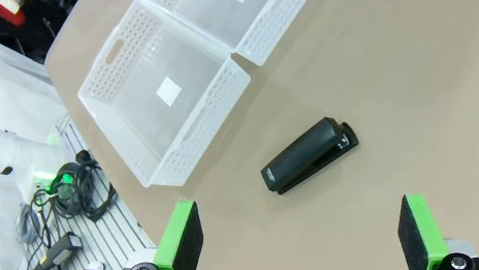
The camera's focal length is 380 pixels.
1. Sanity check: how long is the black stapler really, in meters? Tell me briefly.
0.119 meters end to end.
2. Find the depth of the black stapler. Measure in meters. Tell me briefly.
It's about 0.416 meters away.
